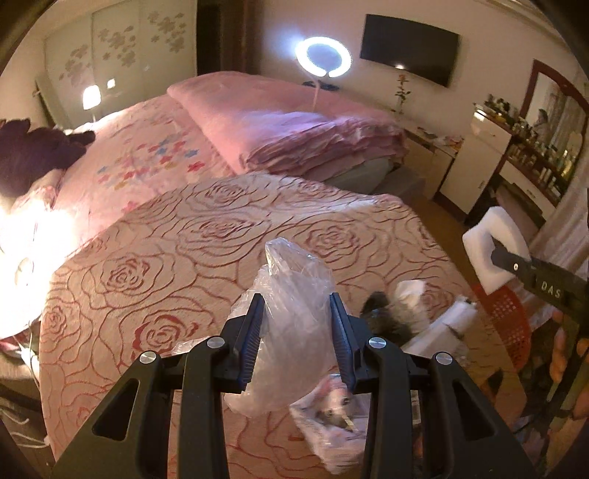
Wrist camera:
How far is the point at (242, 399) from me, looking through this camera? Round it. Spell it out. twelve centimetres
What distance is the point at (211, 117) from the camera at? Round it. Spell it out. sixty-eight centimetres
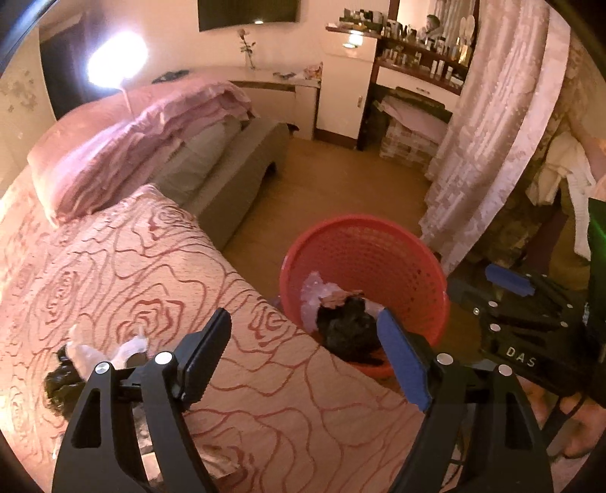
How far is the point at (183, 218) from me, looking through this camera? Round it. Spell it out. twenty-six centimetres
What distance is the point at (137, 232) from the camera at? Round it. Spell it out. twenty-two centimetres
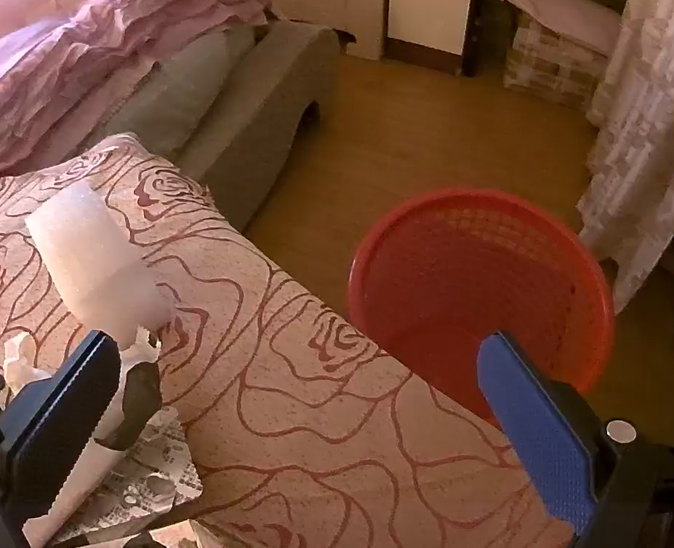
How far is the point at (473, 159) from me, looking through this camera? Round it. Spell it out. one hundred nineteen centimetres
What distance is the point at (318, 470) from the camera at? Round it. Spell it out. twenty centimetres
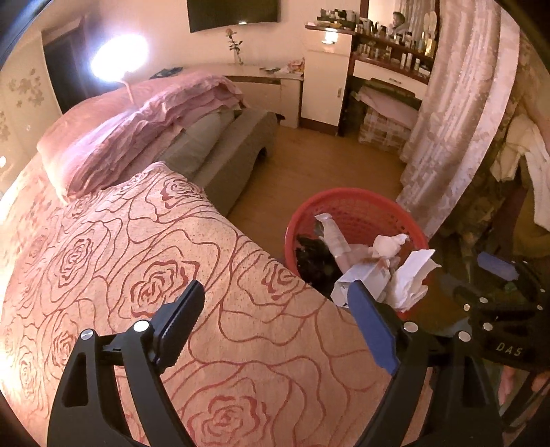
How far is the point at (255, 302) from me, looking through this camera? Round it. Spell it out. seventeen centimetres
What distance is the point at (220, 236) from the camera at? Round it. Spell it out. twenty centimetres
